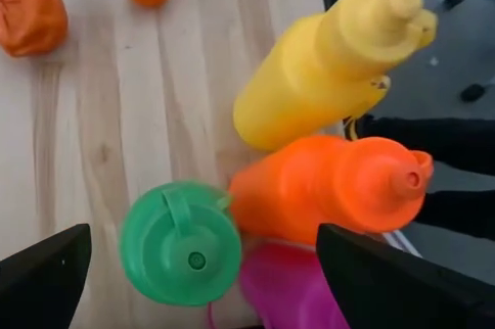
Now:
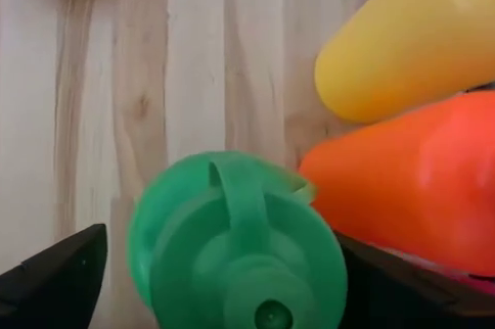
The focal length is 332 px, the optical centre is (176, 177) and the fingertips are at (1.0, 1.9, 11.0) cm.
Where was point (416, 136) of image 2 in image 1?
[280, 164]
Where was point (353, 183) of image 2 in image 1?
[255, 197]
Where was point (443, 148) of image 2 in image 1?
[291, 171]
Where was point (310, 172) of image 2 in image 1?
[234, 191]
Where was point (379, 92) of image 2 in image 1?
[272, 131]
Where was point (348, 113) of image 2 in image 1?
[259, 145]
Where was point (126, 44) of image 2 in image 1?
[88, 104]
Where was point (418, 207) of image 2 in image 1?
[281, 209]
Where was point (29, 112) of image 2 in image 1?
[12, 163]
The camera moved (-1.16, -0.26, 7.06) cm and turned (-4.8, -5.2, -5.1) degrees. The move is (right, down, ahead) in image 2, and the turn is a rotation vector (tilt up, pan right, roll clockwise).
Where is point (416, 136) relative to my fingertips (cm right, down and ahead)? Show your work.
Same point in image 1: (280, 164)
Lens distortion: small
Corrected for the turn = (280, 164) rotated by (4.8, 5.2, 5.1) degrees = (317, 146)
Shift in x = 317 − 416 = -99 px
Pixels from centre = 317 − 176 = 141 px
Depth = (focal length × move right − pixels from centre × move ahead) / shift = (332 × (-1.16) − 141 × 7.06) / (-99) = (-385.12 − 995.46) / (-99) = -1380.58 / (-99) = 13.9 cm
Right of the camera ≈ 10.2 cm
Down from the camera ≈ -1.8 cm
From the fingertips = (right, down, depth) − fingertips = (10.2, -1.8, 13.9) − (1.0, 1.9, 11.0) = (9.2, -3.7, 2.9) cm
Between the fingers? no
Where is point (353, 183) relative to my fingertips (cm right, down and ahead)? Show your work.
Same point in image 1: (255, 197)
Lens distortion: small
Corrected for the turn = (255, 197) rotated by (4.8, 5.2, 5.1) degrees = (286, 178)
Shift in x = 286 − 353 = -67 px
Pixels from centre = 286 − 176 = 110 px
Depth = (focal length × move right − pixels from centre × move ahead) / shift = (332 × (-1.16) − 110 × 7.06) / (-67) = (-385.12 − 776.6) / (-67) = -1161.72 / (-67) = 17.3 cm
Right of the camera = (x − centre x) × depth / focal length = (353 − 176) × 17.3 / 332 = 9.2 cm
Down from the camera = (y − centre y) × depth / focal length = (183 − 177) × 17.3 / 332 = 0.3 cm
From the fingertips = (right, down, depth) − fingertips = (9.2, 0.3, 17.3) − (1.0, 1.9, 11.0) = (8.2, -1.6, 6.3) cm
Between the fingers? no
